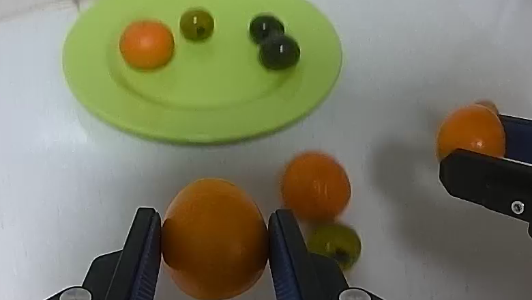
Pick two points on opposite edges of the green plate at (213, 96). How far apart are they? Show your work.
True span ≈ 21.4 cm
Endpoints: (63, 57), (341, 57)
Apparent span = 341 − 63 = 278 px
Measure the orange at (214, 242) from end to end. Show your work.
True span ≈ 3.5 cm
Endpoints: (187, 185), (239, 294)
Apparent span = √((239 − 187)² + (294 − 185)²) = 121 px
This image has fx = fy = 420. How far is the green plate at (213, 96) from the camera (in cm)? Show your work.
Depth = focal length × true span / apparent span = 420 × 21.4 / 278 = 32.3 cm
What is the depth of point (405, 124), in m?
0.286
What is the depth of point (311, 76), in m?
0.300
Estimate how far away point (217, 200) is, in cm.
11.4
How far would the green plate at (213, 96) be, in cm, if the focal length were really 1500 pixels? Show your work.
Depth = focal length × true span / apparent span = 1500 × 21.4 / 278 = 115.5 cm
